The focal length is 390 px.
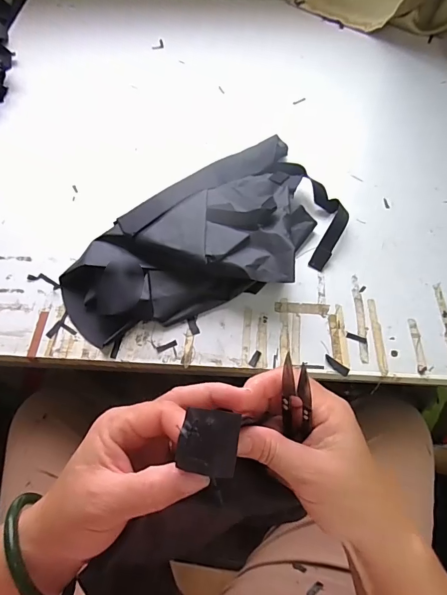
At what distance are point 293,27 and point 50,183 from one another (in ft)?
2.010

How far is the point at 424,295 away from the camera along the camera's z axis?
0.503 metres

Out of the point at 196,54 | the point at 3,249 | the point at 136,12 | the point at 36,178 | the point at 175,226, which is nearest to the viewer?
the point at 175,226

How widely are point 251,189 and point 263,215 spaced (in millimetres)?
58

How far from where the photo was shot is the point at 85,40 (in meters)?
0.781

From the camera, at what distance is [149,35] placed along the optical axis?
0.803 metres

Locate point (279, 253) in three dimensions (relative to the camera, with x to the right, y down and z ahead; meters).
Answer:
(0.068, -0.053, 0.470)

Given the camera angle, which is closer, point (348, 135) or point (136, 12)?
point (348, 135)

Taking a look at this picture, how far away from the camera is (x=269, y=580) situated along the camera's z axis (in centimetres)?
44.0

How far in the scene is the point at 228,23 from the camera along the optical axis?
0.832 meters

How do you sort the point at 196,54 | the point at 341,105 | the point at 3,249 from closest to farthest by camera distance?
the point at 3,249, the point at 341,105, the point at 196,54

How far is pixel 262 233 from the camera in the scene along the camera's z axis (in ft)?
1.584

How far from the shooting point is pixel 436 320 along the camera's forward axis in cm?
48.4

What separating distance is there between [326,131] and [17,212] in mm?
512

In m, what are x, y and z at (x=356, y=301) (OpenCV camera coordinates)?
(0.172, 0.005, 0.501)

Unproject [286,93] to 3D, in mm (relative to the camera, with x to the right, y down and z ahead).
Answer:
(114, -372, 708)

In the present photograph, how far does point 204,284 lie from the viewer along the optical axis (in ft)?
1.652

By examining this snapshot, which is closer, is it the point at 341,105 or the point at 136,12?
the point at 341,105

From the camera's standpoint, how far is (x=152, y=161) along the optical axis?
0.637m

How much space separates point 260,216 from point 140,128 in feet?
1.049

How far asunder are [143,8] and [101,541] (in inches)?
40.09

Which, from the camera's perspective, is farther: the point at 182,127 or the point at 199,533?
the point at 182,127

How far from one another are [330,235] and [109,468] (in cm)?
40.8
